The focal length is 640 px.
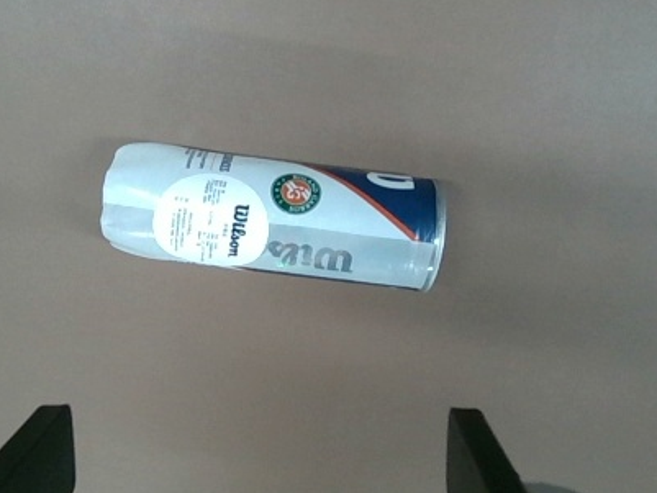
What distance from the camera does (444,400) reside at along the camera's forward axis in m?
0.502

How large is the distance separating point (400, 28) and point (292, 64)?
77mm

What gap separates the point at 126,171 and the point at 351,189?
5.44 inches

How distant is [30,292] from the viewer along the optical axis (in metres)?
0.461

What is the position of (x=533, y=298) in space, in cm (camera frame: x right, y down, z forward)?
(15.2, 3.9, 48.4)

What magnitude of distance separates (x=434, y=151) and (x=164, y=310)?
0.229m

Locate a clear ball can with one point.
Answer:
(271,217)

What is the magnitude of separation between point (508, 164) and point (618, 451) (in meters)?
0.252

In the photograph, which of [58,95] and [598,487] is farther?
[598,487]

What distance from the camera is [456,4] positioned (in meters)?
0.422

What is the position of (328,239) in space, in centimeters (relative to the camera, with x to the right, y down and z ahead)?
(0.0, -0.4, 39.0)

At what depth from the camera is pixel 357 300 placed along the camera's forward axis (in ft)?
1.564

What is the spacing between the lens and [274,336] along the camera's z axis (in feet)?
1.577

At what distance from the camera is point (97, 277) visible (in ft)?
1.511

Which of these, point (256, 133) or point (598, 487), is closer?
point (256, 133)

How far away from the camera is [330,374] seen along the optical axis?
49.2 centimetres

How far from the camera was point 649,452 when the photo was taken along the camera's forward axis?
1.722ft

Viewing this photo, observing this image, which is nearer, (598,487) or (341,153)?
(341,153)
